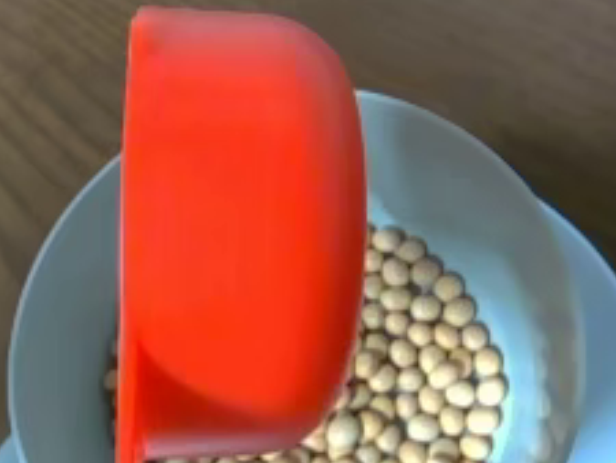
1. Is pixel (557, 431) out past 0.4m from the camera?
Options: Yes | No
No
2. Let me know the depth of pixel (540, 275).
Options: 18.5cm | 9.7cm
18.5cm
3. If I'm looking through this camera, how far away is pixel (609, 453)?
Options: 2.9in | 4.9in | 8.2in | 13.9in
8.2in
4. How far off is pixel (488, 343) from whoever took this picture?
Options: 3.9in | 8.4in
8.4in
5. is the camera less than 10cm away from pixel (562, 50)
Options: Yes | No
No
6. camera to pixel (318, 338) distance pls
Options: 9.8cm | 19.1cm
9.8cm
